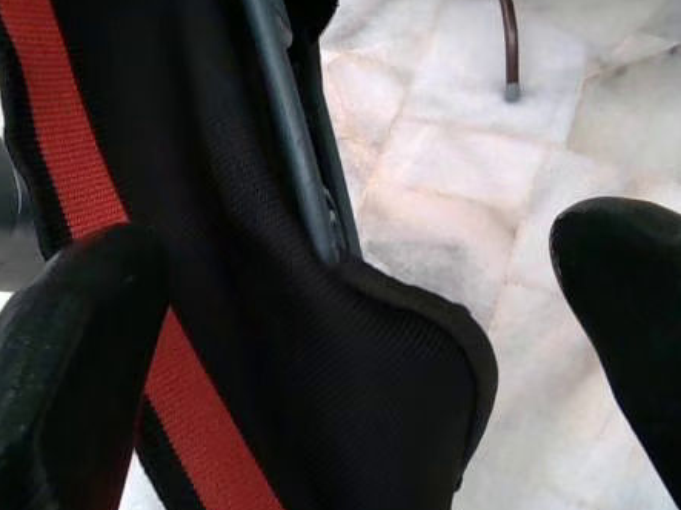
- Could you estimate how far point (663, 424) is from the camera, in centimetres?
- 7.9 centimetres from the camera.
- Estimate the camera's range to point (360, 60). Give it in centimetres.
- Point (360, 60) sits about 114.2 centimetres away.
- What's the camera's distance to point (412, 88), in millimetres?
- Close to 1107 millimetres.
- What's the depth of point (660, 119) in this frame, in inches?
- Maybe 41.8 inches.
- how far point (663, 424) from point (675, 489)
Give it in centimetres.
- Around 0.8 centimetres.
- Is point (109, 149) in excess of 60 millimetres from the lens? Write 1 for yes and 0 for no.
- 1
